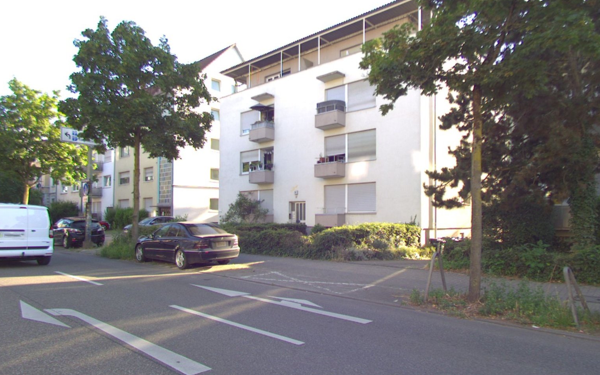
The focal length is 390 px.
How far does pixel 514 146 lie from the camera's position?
1106cm

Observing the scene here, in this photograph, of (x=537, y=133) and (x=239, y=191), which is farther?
(x=239, y=191)

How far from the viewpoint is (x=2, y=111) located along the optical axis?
2560 cm

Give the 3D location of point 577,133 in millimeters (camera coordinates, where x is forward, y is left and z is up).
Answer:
(7585, -5370, 1016)

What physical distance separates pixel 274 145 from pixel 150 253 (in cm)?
1449

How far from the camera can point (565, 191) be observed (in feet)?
32.3

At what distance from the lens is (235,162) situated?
29090 millimetres

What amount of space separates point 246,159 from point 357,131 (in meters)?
9.59

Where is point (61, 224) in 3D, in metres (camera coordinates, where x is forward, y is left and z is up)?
(11.37, 6.85, -1.03)

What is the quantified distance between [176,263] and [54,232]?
3.44 metres

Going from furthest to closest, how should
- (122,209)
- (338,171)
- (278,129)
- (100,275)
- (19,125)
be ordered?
(122,209)
(19,125)
(278,129)
(338,171)
(100,275)

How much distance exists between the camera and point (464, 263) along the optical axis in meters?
10.7

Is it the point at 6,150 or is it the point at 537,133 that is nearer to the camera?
the point at 537,133

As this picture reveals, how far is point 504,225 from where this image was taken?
14112 millimetres

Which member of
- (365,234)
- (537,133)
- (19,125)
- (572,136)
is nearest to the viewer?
(572,136)

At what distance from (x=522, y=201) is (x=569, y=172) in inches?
70.9

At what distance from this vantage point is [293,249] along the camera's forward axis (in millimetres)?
14706

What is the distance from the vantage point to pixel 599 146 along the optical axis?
10.5 meters

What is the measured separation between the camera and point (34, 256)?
35.2 feet

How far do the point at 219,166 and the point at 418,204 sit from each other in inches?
891

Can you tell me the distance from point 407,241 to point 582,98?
10.3m

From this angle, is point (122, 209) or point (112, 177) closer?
point (122, 209)

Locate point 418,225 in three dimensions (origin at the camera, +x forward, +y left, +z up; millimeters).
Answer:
(18991, -5750, -1798)
